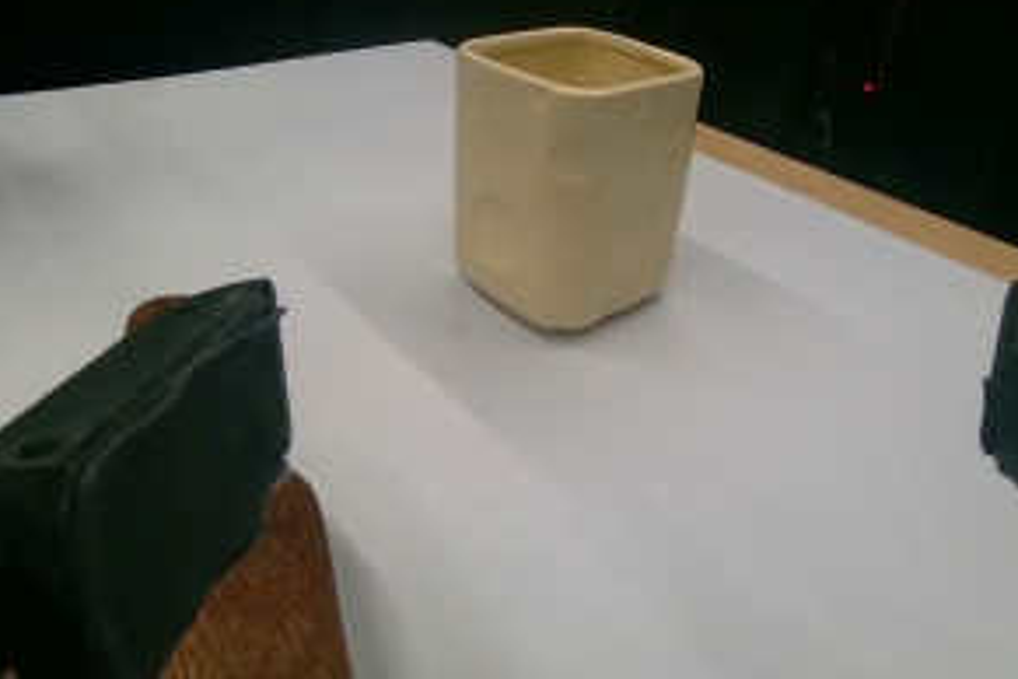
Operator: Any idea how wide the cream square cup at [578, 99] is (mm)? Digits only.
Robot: 96
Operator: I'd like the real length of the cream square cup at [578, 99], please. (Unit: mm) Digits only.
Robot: 135
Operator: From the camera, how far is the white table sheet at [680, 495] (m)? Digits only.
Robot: 0.255
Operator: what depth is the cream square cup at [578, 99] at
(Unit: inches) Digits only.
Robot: 10.6
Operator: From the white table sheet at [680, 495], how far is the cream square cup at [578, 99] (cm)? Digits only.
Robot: 14.0
